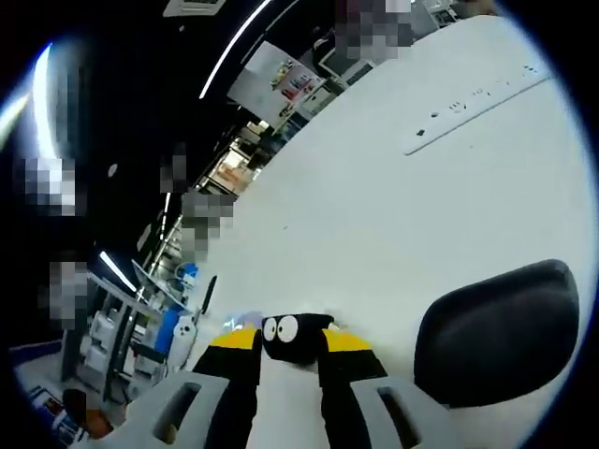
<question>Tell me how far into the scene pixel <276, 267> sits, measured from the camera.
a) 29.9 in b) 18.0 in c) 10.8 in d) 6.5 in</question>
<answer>c</answer>
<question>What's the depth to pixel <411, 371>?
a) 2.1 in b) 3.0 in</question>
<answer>b</answer>
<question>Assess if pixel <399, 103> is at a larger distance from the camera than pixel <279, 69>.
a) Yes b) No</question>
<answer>b</answer>
